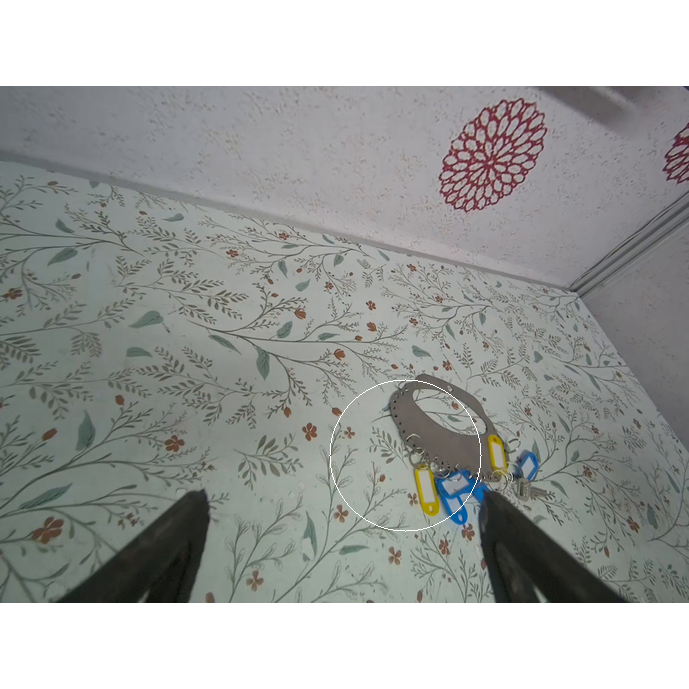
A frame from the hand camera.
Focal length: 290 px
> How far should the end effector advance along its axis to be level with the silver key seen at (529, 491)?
0.182 m
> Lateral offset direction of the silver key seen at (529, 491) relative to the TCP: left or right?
right
